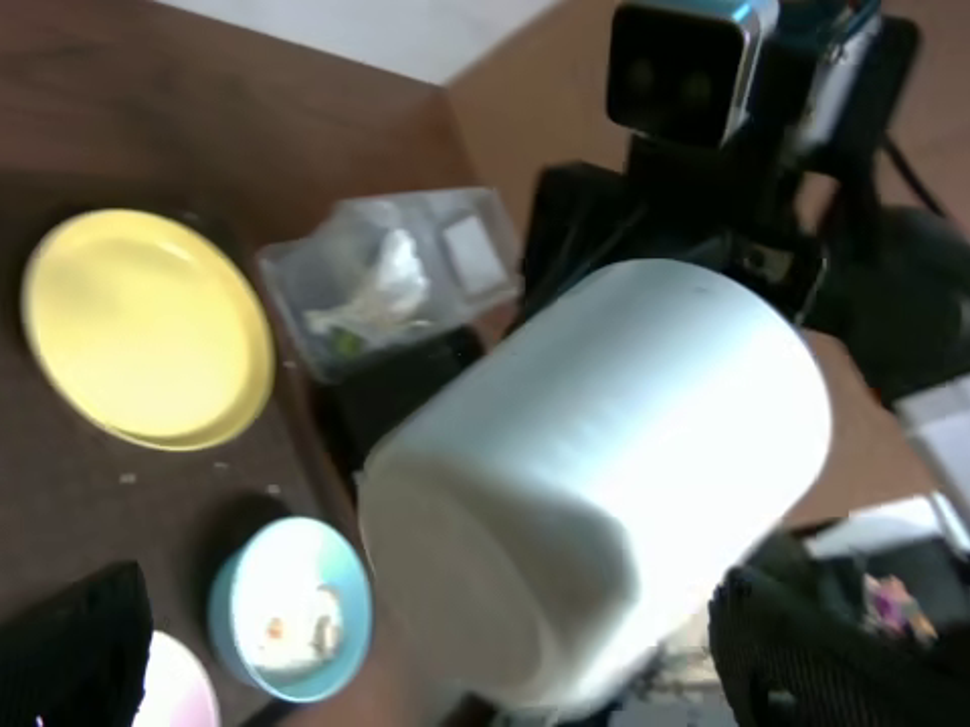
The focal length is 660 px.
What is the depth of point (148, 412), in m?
0.46
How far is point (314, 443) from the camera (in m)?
0.57
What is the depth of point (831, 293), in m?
0.26
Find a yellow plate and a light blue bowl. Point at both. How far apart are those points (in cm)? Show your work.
Yellow plate: at (148, 332), depth ≈ 48.1 cm
Light blue bowl: at (296, 552), depth ≈ 48.9 cm
Offset across the image ≈ 19.5 cm
Depth offset = 48.9 − 48.1 = 0.8 cm
Distance = √(offset across the image² + depth offset²) = √(19.5² + 0.8²) = 19.5 cm
